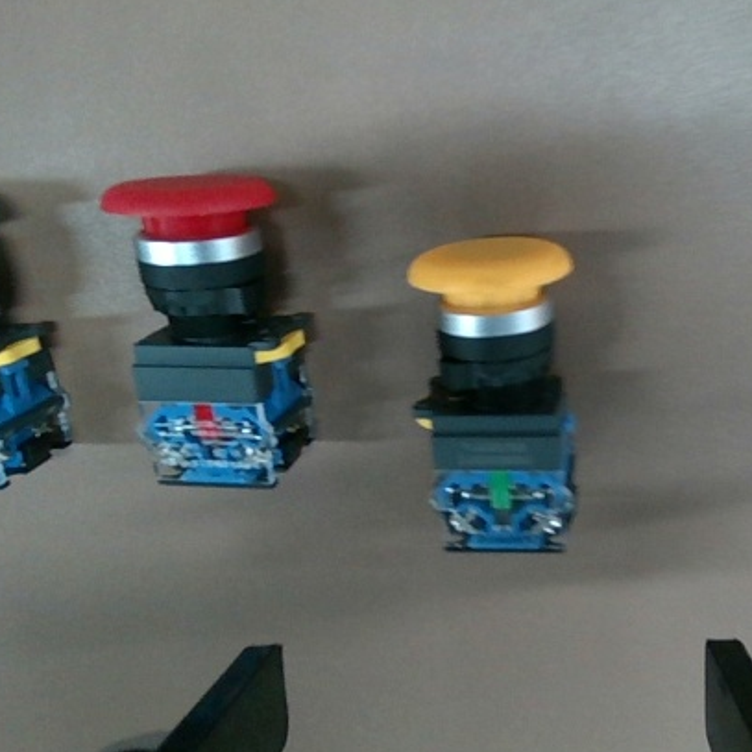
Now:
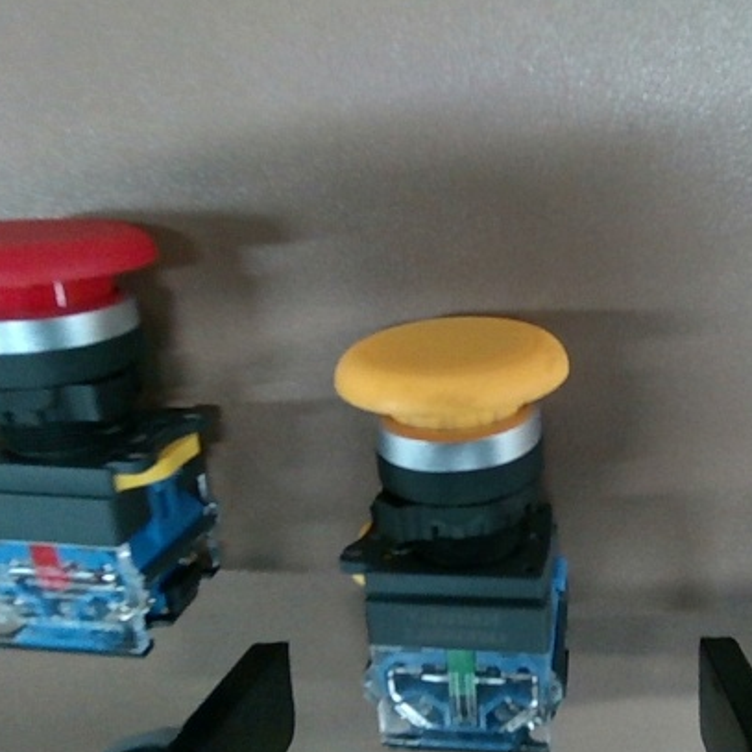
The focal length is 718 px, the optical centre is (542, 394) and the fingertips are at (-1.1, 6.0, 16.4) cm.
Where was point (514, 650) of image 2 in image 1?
[537, 469]
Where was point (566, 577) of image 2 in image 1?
[573, 425]
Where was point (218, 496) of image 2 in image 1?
[313, 382]
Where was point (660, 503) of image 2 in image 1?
[641, 377]
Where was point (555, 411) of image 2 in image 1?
[564, 303]
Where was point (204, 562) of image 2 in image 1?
[303, 433]
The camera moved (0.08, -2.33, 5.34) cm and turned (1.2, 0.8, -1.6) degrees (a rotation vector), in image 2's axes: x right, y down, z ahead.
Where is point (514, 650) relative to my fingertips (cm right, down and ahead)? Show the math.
In image 1: (537, 469)
Lens distortion: small
Without the rotation = (537, 469) rotated by (-1.2, -0.8, 1.6) degrees = (525, 484)
Disparity in y = 484 - 650 = -166 px
Pixels from centre = 484 - 394 = 90 px
Depth = (focal length * move down - pixels from centre * move ahead) / disparity = (718 * (-2.33) - 90 * 5.34) / (-166) = (-1672.94 - 480.6) / (-166) = -2153.54 / (-166) = 13.0 cm
Right of the camera = (x - centre x) * depth / focal length = (514 - 542) * 13.0 / 718 = -0.5 cm
Down from the camera = (y - centre y) * depth / focal length = (650 - 394) * 13.0 / 718 = 4.6 cm
From the fingertips = (right, down, depth) - fingertips = (-0.5, 4.6, 13.0) - (-1.1, 6.0, 16.4) = (0.6, -1.4, -3.4) cm
If I closed now, would that point be between the fingertips? maybe
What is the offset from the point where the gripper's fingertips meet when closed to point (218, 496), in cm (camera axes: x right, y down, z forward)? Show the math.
In image 1: (313, 382)
Lens distortion: small
Without the rotation = (313, 382) rotated by (-1.2, -0.8, 1.6) degrees = (302, 390)
Disparity in y = 390 - 496 = -106 px
Pixels from centre = 390 - 394 = -4 px
Depth = (focal length * move down - pixels from centre * move ahead) / disparity = (718 * (-2.33) - (-4) * 5.34) / (-106) = (-1672.94 - (-21.36)) / (-106) = -1651.58 / (-106) = 15.6 cm
Right of the camera = (x - centre x) * depth / focal length = (218 - 542) * 15.6 / 718 = -7.0 cm
Down from the camera = (y - centre y) * depth / focal length = (496 - 394) * 15.6 / 718 = 2.2 cm
From the fingertips = (right, down, depth) - fingertips = (-7.0, 2.2, 15.6) - (-1.1, 6.0, 16.4) = (-5.9, -3.8, -0.8) cm
If I closed now, would that point be between the fingertips? no
